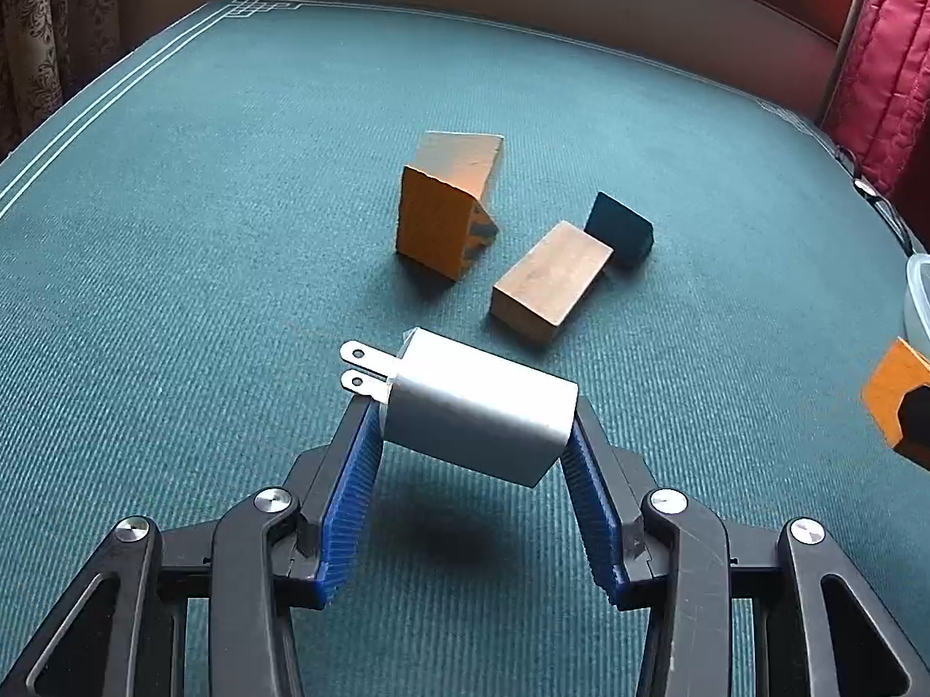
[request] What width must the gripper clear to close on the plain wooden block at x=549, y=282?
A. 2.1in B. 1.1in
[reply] B.
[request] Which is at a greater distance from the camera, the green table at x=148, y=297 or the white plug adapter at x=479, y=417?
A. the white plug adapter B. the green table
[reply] B.
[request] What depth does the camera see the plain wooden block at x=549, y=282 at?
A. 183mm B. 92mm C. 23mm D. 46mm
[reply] A.
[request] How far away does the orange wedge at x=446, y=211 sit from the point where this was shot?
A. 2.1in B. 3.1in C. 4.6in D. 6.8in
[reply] D.
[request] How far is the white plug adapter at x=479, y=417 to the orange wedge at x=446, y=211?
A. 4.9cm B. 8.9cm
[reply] B.
